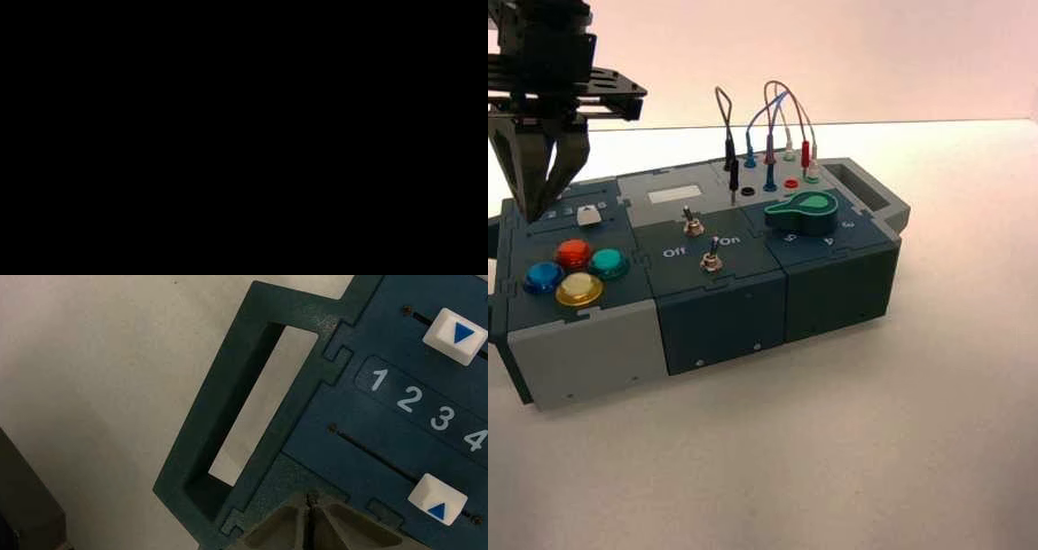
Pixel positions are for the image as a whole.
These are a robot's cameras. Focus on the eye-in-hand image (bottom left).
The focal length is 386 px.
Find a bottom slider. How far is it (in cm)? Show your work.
Position in the image: (436, 498)
Edge pixels: (416, 486), (460, 513)
Span in pixels = √((460 − 416)² + (513 − 486)²) = 52 px
Actual span ≈ 1.9 cm
Depth = focal length × actual span / span in pixels = 386 × 1.9 / 52 = 14.1 cm
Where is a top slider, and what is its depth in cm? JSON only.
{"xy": [458, 336], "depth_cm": 13.2}
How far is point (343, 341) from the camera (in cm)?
15.7
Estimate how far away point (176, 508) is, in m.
0.198
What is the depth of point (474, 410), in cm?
14.9
